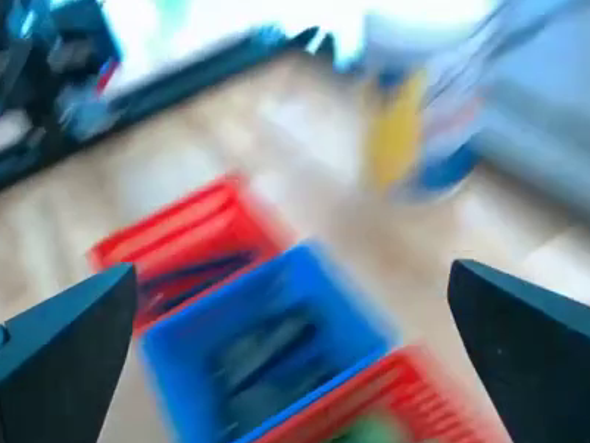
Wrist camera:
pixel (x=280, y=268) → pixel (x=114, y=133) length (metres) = 0.38
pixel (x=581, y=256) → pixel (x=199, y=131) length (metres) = 0.45
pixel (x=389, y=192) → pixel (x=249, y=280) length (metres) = 0.18
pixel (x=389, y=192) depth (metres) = 0.48
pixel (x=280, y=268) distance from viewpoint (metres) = 0.40
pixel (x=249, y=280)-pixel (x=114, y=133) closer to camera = pixel (x=249, y=280)
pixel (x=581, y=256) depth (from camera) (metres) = 0.43
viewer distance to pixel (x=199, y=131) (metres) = 0.62
